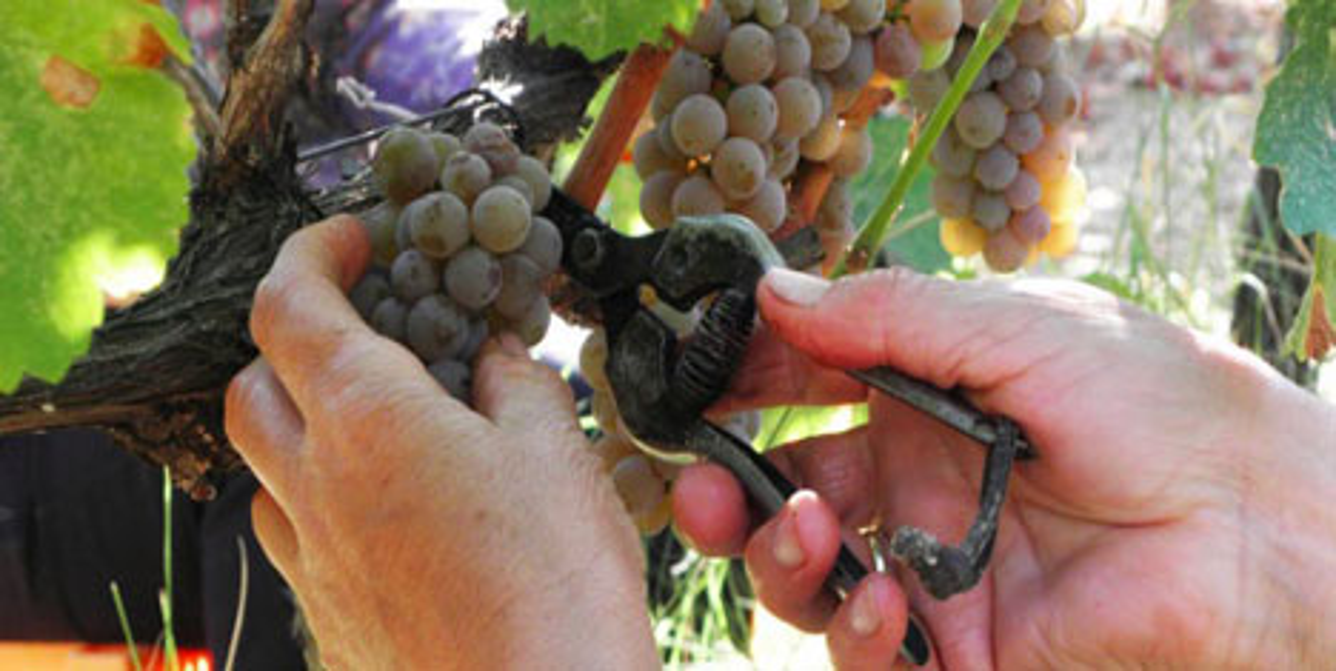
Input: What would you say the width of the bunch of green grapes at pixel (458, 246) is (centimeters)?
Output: Around 6.3 cm across.
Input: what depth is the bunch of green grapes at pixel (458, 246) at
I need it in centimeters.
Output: It's roughly 56.6 cm from the lens.
